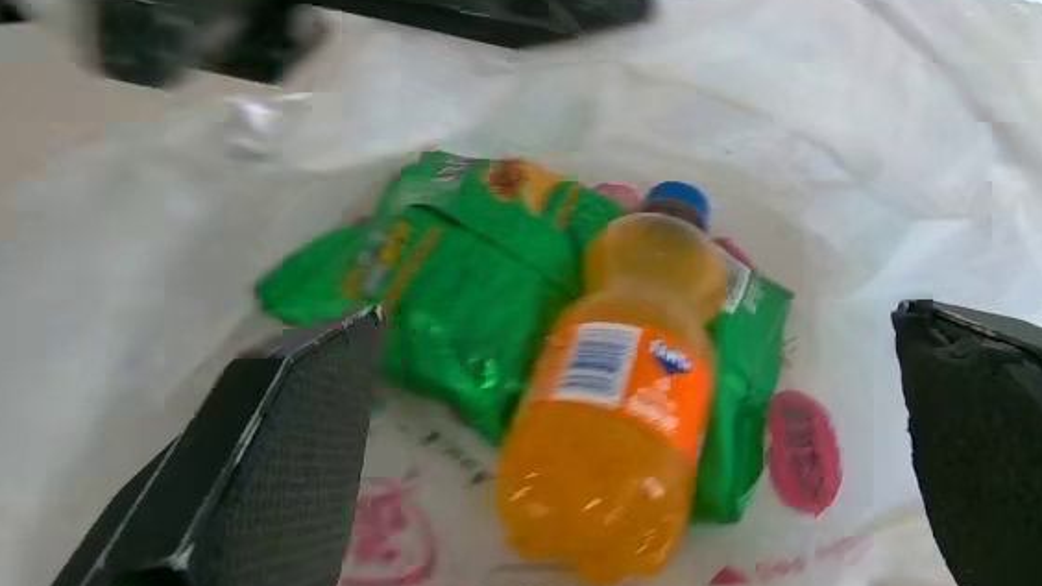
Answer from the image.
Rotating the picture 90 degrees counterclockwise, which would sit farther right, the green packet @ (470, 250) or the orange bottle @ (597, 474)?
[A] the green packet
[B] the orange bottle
B
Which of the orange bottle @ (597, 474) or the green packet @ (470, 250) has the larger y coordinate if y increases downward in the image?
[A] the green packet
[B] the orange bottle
B
